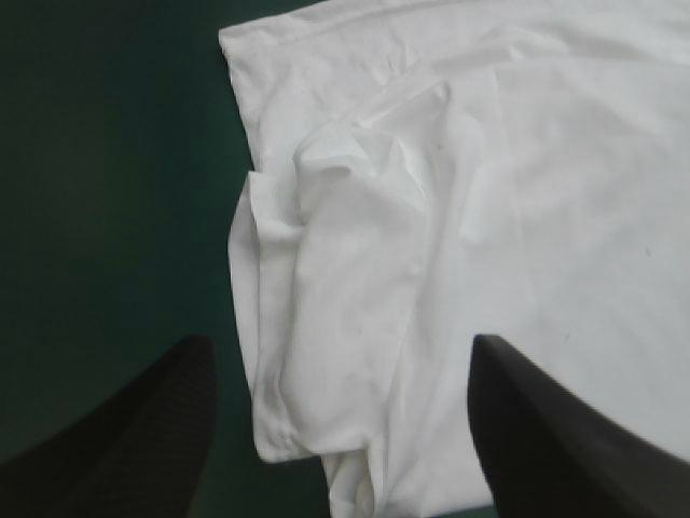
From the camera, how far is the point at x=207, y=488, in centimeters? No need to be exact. about 29 cm
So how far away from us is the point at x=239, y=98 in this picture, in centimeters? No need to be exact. about 36 cm
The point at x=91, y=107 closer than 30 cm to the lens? no
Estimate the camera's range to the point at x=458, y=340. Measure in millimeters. about 305 mm
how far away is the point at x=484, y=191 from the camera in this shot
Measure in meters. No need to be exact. about 0.33 m
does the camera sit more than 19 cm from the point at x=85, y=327 yes
